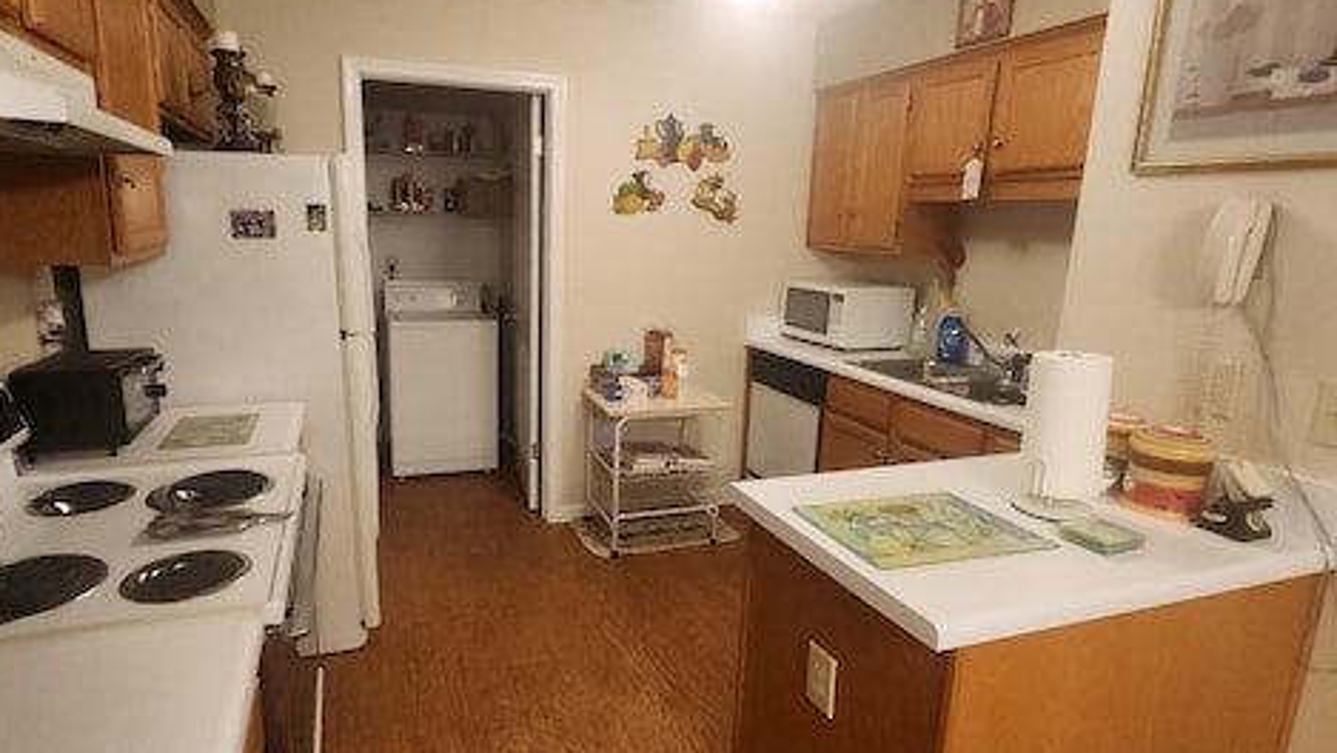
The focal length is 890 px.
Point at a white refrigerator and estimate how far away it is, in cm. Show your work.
Position in the image: (269, 335)
Edge pixels: (200, 152), (377, 620)
Size in the image = √((377 - 200)² + (620 - 152)²) = 500 px
Physical size ≈ 167.4 cm
Distance = focal length × physical size / size in the image = 890 × 167.4 / 500 = 298.0 cm
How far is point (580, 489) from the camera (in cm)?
467.8
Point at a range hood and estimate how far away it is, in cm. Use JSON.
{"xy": [1, 86], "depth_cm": 138.8}
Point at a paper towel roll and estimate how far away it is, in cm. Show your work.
Position in the image: (1067, 423)
Edge pixels: (1056, 497), (1076, 352)
Size in the image = √((1076 - 1056)² + (497 - 352)²) = 146 px
Physical size ≈ 31.4 cm
Distance = focal length × physical size / size in the image = 890 × 31.4 / 146 = 191.4 cm
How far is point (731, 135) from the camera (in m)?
4.490
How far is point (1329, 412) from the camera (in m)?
1.813
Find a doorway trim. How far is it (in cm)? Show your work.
Position in the image: (548, 215)
Edge pixels: (434, 67), (560, 517)
Size in the image = √((560 - 434)² + (517 - 67)²) = 467 px
Physical size ≈ 214.5 cm
Distance = focal length × physical size / size in the image = 890 × 214.5 / 467 = 408.8 cm
